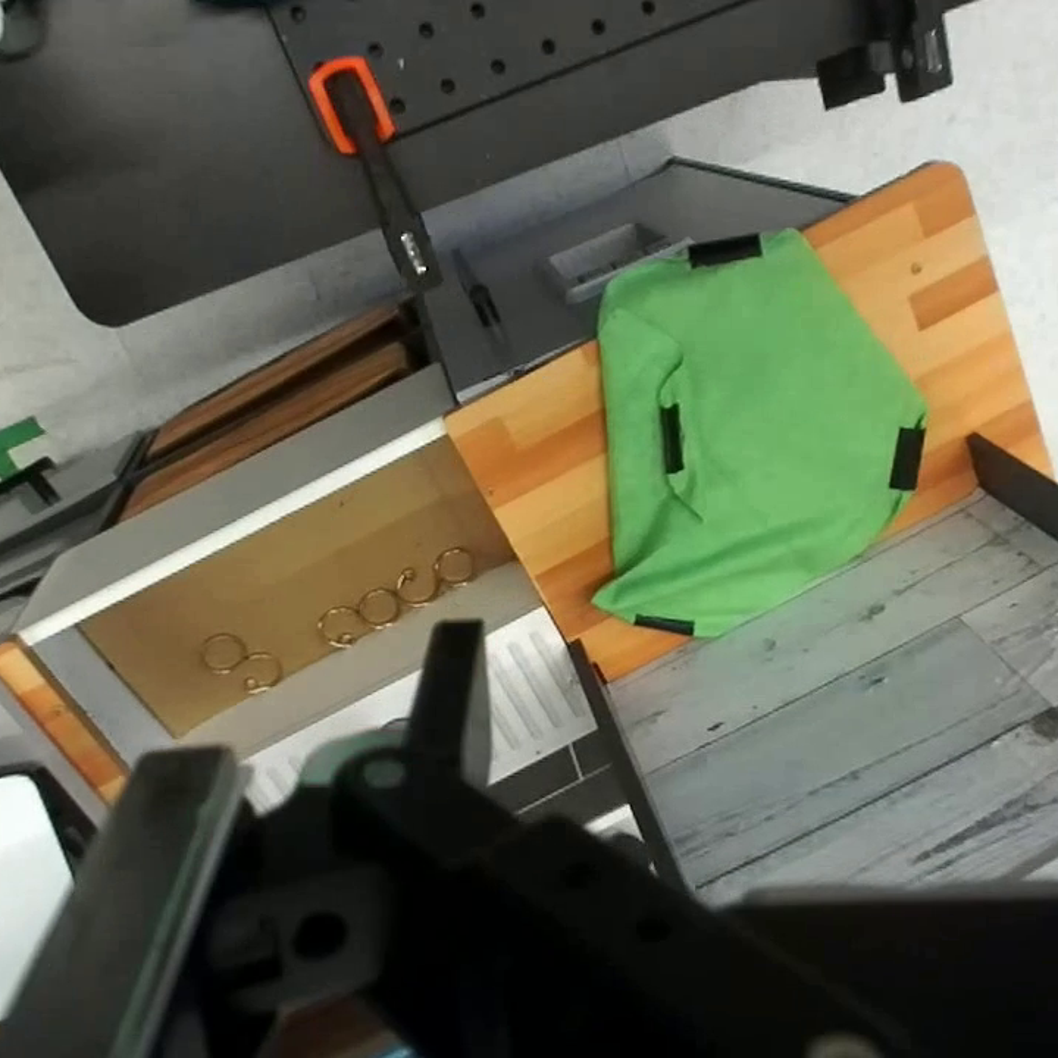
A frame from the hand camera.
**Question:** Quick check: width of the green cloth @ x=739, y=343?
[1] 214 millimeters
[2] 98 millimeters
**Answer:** 1

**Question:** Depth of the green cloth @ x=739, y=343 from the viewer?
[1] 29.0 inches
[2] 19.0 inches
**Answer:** 1

